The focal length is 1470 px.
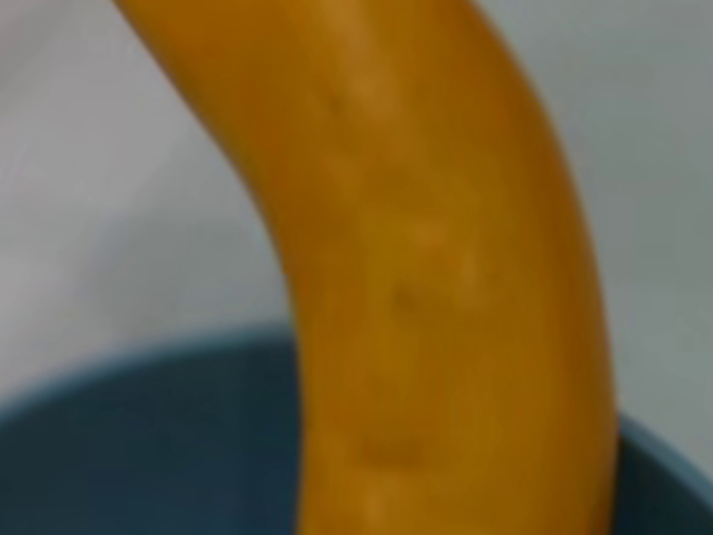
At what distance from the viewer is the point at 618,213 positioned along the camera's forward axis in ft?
0.99

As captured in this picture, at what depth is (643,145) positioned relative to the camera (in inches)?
12.24

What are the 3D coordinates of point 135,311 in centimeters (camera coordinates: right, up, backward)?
(-4.6, -0.9, -31.1)

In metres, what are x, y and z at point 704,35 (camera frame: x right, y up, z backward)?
(0.078, 0.052, -0.327)

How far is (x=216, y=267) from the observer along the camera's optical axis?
1.033 feet

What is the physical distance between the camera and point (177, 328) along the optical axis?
1.006 ft

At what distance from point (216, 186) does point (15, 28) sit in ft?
0.28

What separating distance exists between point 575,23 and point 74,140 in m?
0.12

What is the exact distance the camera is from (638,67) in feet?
1.07

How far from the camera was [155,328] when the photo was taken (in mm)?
308

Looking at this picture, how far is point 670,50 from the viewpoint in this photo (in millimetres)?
327

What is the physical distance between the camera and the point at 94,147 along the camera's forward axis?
0.34 meters

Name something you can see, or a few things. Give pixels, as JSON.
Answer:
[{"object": "banana", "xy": [418, 311]}]

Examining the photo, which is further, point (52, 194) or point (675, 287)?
point (52, 194)

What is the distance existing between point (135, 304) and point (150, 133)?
0.05 m

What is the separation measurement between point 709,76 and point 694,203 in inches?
1.44
